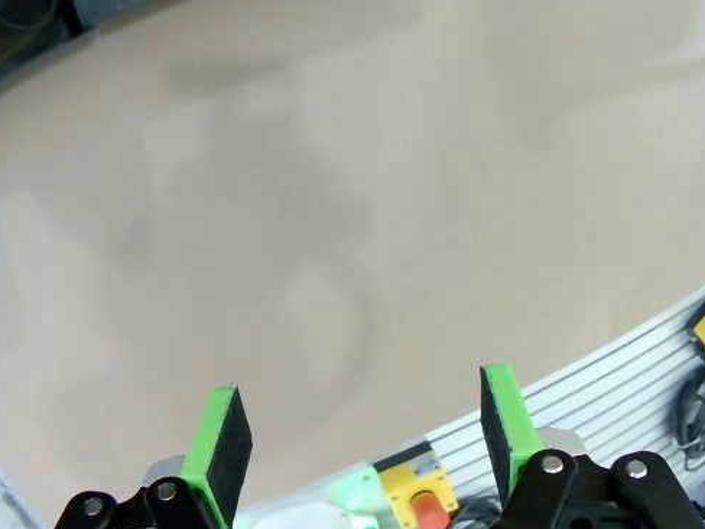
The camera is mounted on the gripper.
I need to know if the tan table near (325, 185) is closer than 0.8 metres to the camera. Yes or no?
yes
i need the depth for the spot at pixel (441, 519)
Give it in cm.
around 53.1 centimetres
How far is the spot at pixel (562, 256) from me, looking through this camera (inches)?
around 16.7 inches
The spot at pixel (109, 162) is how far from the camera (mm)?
around 335 millimetres
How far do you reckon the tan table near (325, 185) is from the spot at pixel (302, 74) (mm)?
around 81 millimetres
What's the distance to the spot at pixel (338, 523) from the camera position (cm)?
around 57.5 centimetres
